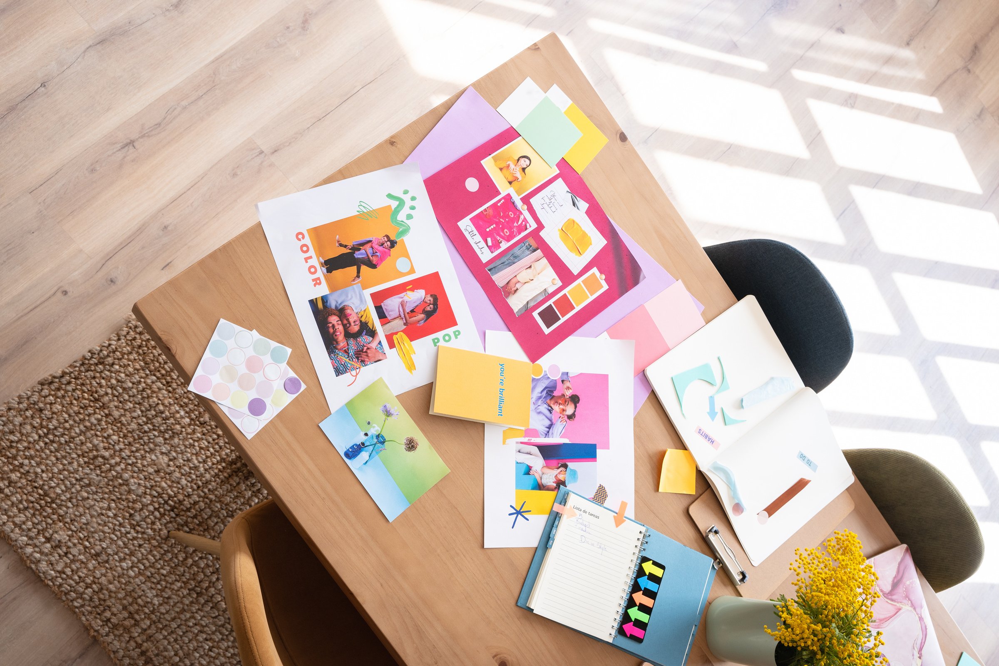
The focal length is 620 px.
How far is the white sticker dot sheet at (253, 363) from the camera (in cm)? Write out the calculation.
Opposite edges: (205, 348), (299, 392)
Actual size ≈ 15.6 cm
Size in pixels = √((299 − 205)² + (392 − 348)²) = 104 px
Depth = focal length × actual size ÷ size in pixels = 620 × 15.6 ÷ 104 = 93.0 cm
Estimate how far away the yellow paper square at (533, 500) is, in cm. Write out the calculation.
Opposite edges: (515, 498), (554, 501)
Actual size ≈ 6.5 cm
Size in pixels = √((554 − 515)² + (501 − 498)²) = 39 px
Depth = focal length × actual size ÷ size in pixels = 620 × 6.5 ÷ 39 = 103.3 cm
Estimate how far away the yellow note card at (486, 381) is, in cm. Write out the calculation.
Opposite edges: (434, 379), (530, 395)
Actual size ≈ 16.0 cm
Size in pixels = √((530 − 434)² + (395 − 379)²) = 97 px
Depth = focal length × actual size ÷ size in pixels = 620 × 16.0 ÷ 97 = 102.3 cm
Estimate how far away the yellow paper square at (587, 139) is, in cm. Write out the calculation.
Opposite edges: (564, 110), (601, 149)
Actual size ≈ 10.0 cm
Size in pixels = √((601 − 564)² + (149 − 110)²) = 54 px
Depth = focal length × actual size ÷ size in pixels = 620 × 10.0 ÷ 54 = 114.8 cm
